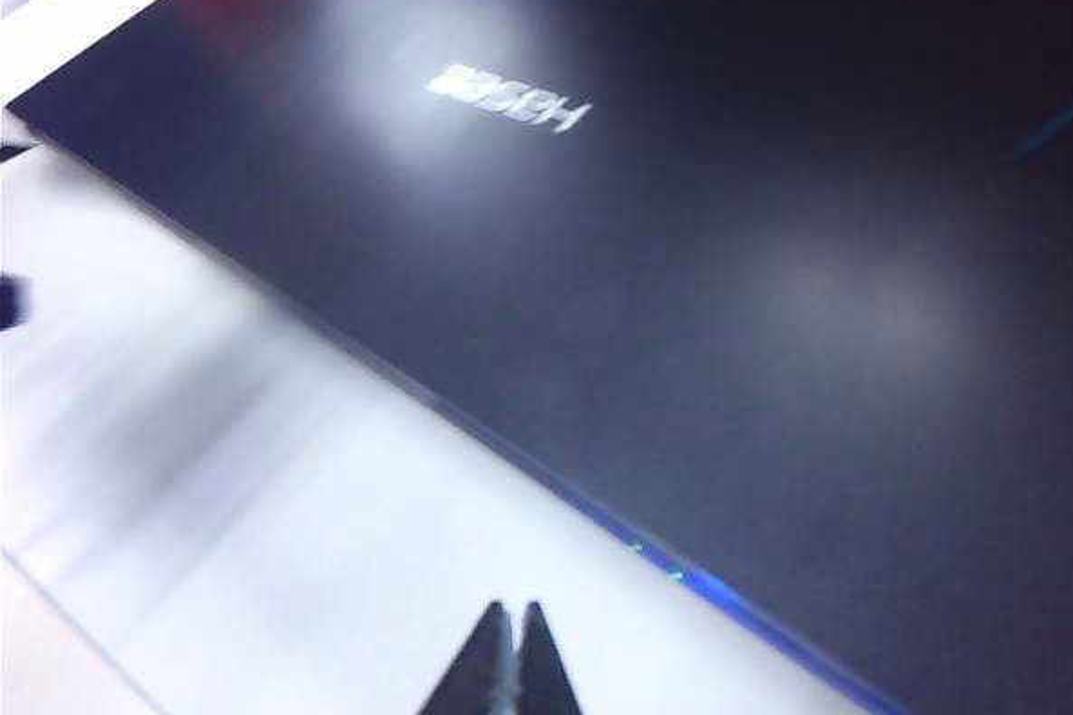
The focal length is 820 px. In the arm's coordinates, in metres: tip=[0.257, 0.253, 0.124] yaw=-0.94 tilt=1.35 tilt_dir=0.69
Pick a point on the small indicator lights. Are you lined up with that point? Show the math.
Small indicator lights: at (637, 547)
Spot straight below the gripper: (585, 711)
Error right in the image ≈ 0.007 m
Error up in the image ≈ 0.027 m
Image right, in the arm's axes = (cos(yaw), sin(yaw)) = (cos(-0.94), sin(-0.94)) = (0.590, -0.808)
Image up, in the arm's axes = (-sin(yaw), cos(yaw)) = (0.808, 0.590)
Move = error right * image right + error up * image up = 0.007 * (0.590, -0.808) + 0.027 * (0.808, 0.590) = (0.026, 0.010) m
New position = tip + move = (0.257, 0.253) + (0.026, 0.010) = (0.283, 0.263) m
Length of the move = sqrt(0.026^2 + 0.010^2) = 0.028 m
Lined up (within 0.02 m)? 0.028 >= 0.02, so no
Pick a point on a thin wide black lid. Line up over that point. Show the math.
Thin wide black lid: at (726, 187)
Spot straight below the gripper: (585, 711)
Error right in the image ≈ 0.032 m
Error up in the image ≈ 0.102 m
Image right, in the arm's axes = (cos(yaw), sin(yaw)) = (cos(-0.94), sin(-0.94)) = (0.590, -0.808)
Image up, in the arm's axes = (-sin(yaw), cos(yaw)) = (0.808, 0.590)
Move = error right * image right + error up * image up = 0.032 * (0.590, -0.808) + 0.102 * (0.808, 0.590) = (0.101, 0.034) m
New position = tip + move = (0.257, 0.253) + (0.101, 0.034) = (0.358, 0.287) m
Length of the move = sqrt(0.101^2 + 0.034^2) = 0.107 m
Lined up to begin with (within 0.02 m)? 0.107 >= 0.02, so no
